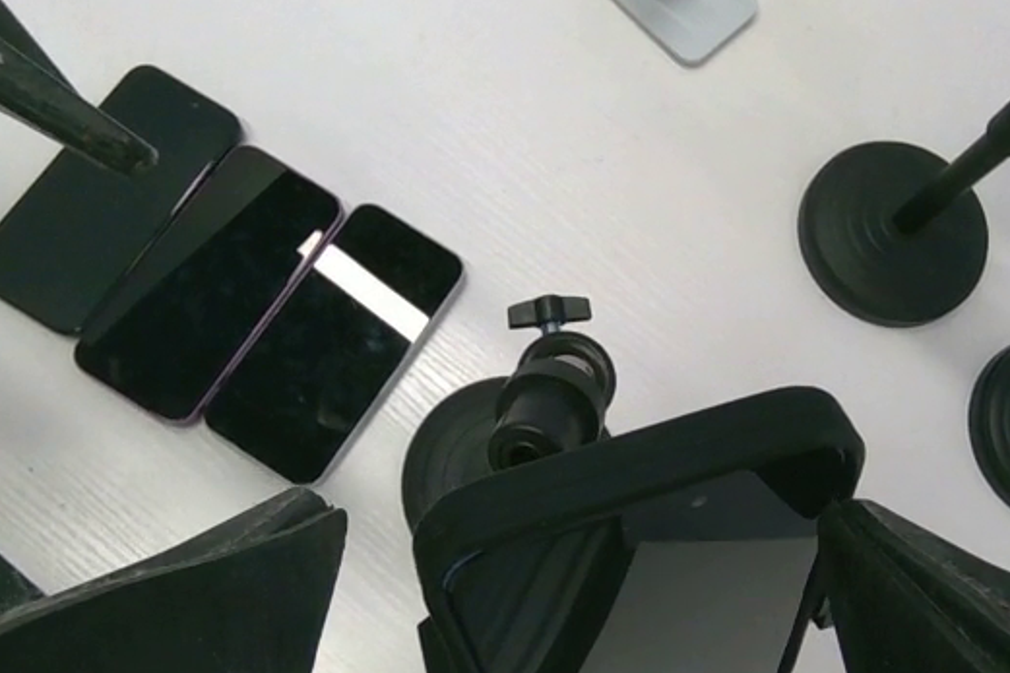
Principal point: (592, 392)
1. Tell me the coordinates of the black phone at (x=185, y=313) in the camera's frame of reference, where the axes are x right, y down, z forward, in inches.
(-8.2, -1.6, 16.8)
